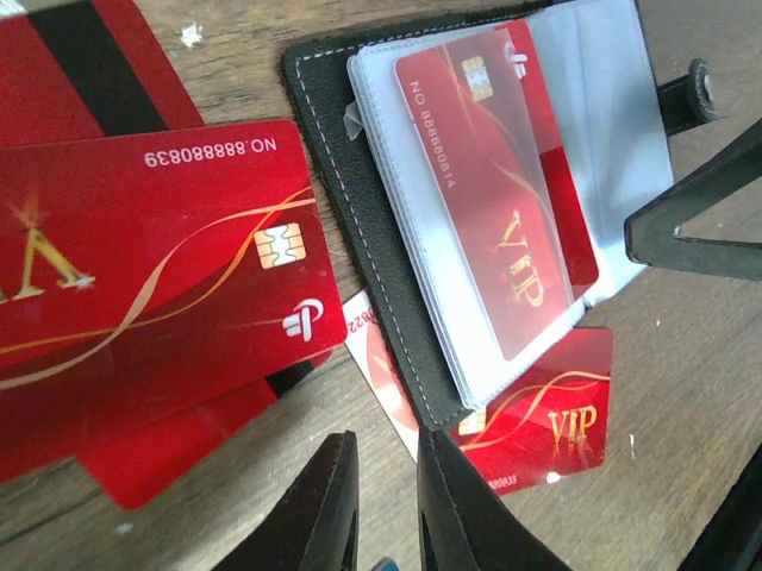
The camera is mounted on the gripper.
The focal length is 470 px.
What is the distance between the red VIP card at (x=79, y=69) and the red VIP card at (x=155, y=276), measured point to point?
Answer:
Around 39 millimetres.
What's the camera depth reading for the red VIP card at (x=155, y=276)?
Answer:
Around 91 millimetres.
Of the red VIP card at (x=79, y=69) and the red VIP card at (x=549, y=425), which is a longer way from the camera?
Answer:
The red VIP card at (x=549, y=425).
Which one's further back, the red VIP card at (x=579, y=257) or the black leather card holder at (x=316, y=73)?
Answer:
The red VIP card.
